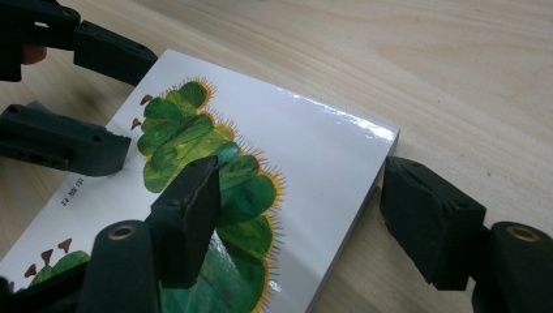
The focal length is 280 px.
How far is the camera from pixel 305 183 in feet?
0.29

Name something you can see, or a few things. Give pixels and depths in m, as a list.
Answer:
- book (313, 157): 0.092 m

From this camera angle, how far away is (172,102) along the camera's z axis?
127 millimetres

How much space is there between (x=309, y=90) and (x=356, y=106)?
0.02m

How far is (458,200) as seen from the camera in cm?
6.3

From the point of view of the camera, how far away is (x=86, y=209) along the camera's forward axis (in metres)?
0.11

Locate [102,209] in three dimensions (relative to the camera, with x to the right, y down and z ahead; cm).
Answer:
(-6.7, 2.1, 10.8)

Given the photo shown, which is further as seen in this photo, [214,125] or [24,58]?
[24,58]

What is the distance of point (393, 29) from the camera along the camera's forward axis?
140mm

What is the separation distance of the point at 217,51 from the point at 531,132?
15.3cm

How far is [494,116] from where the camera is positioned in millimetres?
110

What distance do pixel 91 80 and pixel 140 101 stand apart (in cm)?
8.2

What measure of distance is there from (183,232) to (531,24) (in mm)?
162

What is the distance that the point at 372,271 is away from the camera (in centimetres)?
9.9

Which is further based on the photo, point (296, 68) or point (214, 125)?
point (296, 68)

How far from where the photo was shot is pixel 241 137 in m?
0.10

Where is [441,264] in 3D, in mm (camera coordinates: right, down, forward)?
(38, 25, 64)

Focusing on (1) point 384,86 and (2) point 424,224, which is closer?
(2) point 424,224
